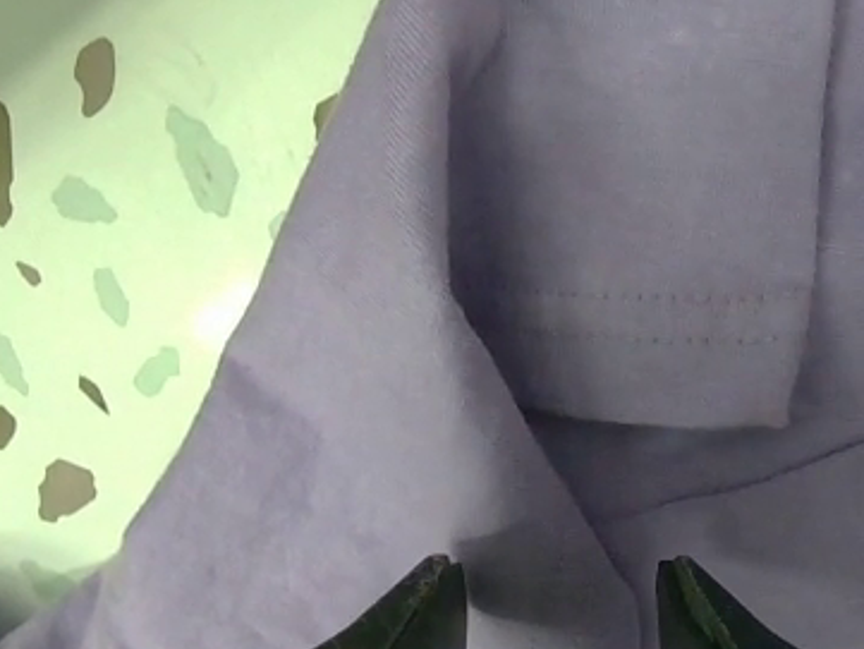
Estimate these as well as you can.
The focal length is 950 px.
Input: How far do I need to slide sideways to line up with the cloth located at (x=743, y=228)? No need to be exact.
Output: right: 27 mm
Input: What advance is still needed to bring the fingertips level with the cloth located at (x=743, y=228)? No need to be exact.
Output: 33 mm
